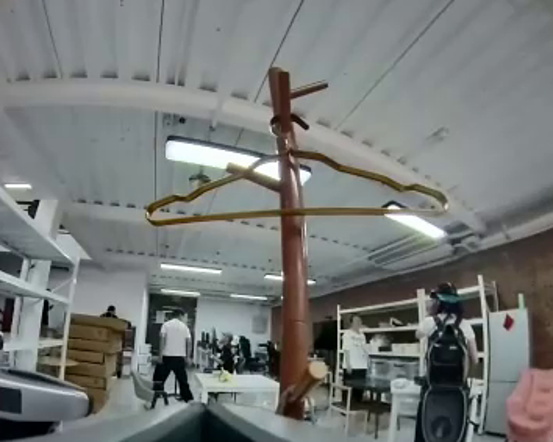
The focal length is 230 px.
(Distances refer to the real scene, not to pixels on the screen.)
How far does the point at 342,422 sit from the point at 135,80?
14.569ft

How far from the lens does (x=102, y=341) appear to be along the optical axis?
7.504 ft

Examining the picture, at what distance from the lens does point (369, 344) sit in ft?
13.131

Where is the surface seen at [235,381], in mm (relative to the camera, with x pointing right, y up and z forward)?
(-333, -1563, 1947)

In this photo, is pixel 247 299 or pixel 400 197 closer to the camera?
pixel 400 197

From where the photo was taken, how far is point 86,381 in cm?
188.9

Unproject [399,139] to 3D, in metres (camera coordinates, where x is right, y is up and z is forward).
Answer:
(1.159, 0.785, 2.287)

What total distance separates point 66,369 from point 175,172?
9.635ft

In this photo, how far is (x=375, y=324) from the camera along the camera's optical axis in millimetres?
4298

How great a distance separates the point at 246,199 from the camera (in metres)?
3.099

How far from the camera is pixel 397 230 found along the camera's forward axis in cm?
384.6

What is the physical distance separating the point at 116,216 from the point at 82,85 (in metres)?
2.026

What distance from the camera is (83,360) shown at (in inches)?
79.84

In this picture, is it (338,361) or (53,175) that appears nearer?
(53,175)

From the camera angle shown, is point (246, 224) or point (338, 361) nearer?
point (246, 224)

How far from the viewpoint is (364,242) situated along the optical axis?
427.9 cm

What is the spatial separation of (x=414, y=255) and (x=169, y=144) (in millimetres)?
4151
